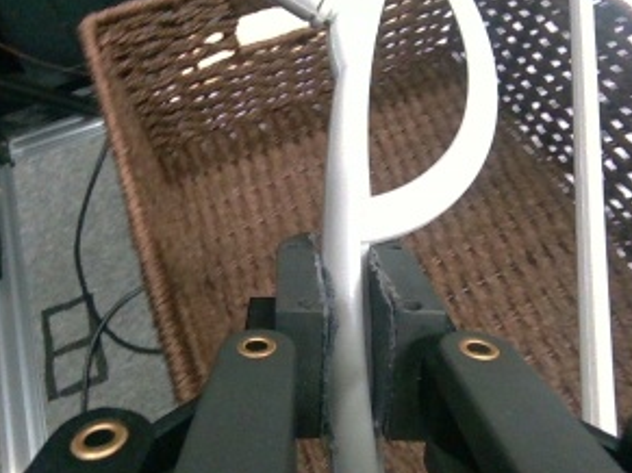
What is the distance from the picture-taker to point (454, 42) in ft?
1.265

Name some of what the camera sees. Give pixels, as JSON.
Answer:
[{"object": "thin white plastic clothes hanger", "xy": [348, 179]}]

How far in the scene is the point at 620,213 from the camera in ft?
0.987

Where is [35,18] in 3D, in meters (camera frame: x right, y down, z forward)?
(-0.690, -0.537, 1.132)

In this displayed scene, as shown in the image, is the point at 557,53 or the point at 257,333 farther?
the point at 557,53

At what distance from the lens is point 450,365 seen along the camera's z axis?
69 millimetres

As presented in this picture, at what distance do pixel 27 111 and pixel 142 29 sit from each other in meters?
1.307

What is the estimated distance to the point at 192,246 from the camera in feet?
1.062

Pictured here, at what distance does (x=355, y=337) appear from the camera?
0.306 ft

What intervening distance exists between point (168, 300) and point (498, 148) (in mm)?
276

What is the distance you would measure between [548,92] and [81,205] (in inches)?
46.89

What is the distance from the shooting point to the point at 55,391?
997 millimetres

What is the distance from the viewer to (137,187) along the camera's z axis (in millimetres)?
209

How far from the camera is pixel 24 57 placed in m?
1.164

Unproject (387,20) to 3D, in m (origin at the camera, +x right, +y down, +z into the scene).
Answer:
(0.052, -0.157, 0.346)

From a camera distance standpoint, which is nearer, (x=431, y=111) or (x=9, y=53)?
(x=431, y=111)

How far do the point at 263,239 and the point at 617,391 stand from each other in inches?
9.18
